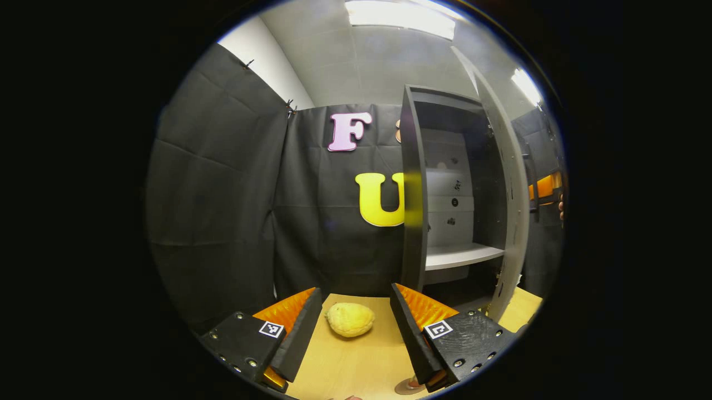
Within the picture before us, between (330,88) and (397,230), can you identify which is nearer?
(397,230)

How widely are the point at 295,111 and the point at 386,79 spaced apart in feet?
6.046

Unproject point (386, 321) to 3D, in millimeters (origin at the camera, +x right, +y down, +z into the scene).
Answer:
(143, 598, 592)

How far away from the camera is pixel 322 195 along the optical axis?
1.041 m

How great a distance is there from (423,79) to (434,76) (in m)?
0.188

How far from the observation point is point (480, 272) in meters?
0.590

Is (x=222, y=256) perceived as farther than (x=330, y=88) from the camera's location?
No

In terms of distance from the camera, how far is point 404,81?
211.9cm

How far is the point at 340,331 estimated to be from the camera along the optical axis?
1.534 feet

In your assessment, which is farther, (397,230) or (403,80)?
(403,80)

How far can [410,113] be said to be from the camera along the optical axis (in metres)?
0.561

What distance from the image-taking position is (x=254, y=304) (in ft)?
2.532

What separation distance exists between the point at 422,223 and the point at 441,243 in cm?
35.3

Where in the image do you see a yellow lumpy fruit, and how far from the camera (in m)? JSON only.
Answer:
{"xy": [349, 319], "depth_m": 0.512}

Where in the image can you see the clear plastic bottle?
(410,383)

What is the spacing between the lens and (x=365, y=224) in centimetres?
96.5

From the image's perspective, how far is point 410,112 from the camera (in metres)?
0.561

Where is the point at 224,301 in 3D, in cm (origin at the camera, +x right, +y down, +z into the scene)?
(-70.3, 61.5, 60.3)

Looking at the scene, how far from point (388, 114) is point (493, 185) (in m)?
0.957

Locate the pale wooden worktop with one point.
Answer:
[356,366]
